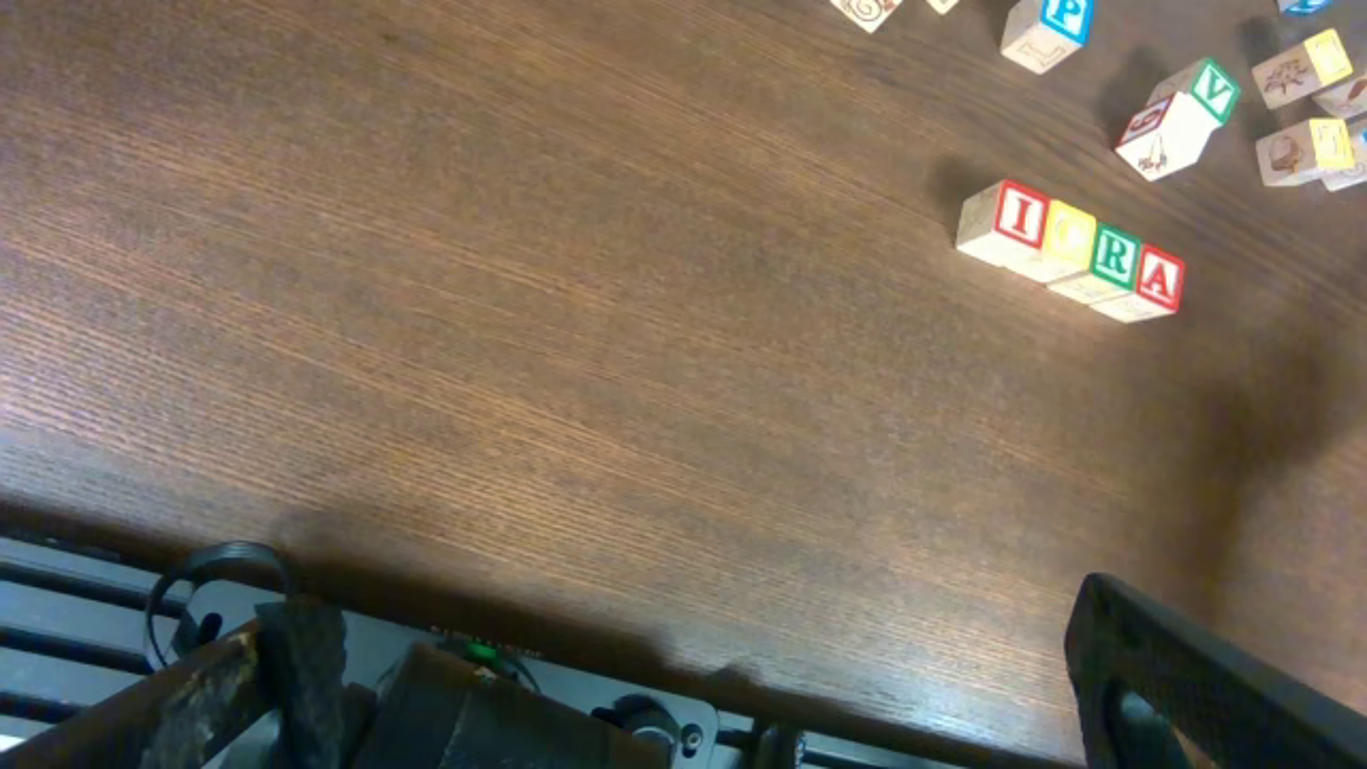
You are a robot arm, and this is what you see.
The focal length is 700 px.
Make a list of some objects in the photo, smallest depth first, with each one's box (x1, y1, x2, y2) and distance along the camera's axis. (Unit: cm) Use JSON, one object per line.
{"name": "wooden letter block", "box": [957, 179, 1049, 265], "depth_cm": 34.3}
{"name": "wooden letter block", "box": [1006, 199, 1098, 284], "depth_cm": 35.2}
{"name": "wooden letter block", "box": [1049, 224, 1143, 305], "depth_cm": 35.9}
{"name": "wooden letter block", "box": [1091, 246, 1185, 323], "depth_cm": 36.6}
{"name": "wooden letter block", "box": [1115, 92, 1213, 182], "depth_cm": 38.1}
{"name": "wooden letter block", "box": [1147, 58, 1241, 130], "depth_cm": 39.2}
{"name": "wooden letter block", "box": [1256, 117, 1354, 186], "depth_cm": 41.7}
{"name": "wooden letter block", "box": [1252, 30, 1352, 109], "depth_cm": 42.1}

